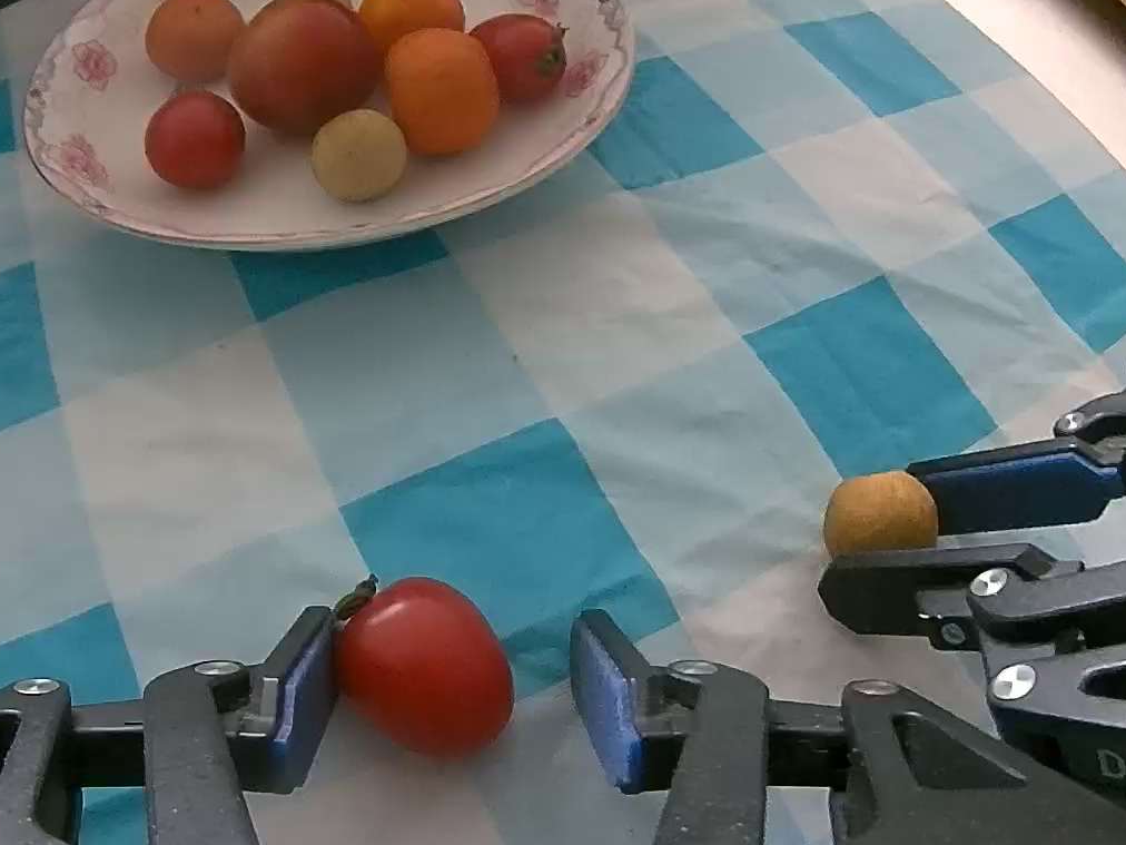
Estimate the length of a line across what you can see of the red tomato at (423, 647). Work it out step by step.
Actual size ~ 3.2 cm
Opposite edges: (423, 578), (423, 755)
Apparent size = 755 - 578 = 177 px
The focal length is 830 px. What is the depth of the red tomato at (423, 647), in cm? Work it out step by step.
Distance from the camera = focal length * actual size / apparent size = 830 * 3.2 / 177 = 15.0 cm
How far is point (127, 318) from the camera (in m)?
0.212
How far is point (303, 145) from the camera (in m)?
0.233
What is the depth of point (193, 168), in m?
0.211
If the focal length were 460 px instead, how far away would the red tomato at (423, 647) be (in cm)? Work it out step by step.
Distance from the camera = focal length * actual size / apparent size = 460 * 3.2 / 177 = 8.3 cm
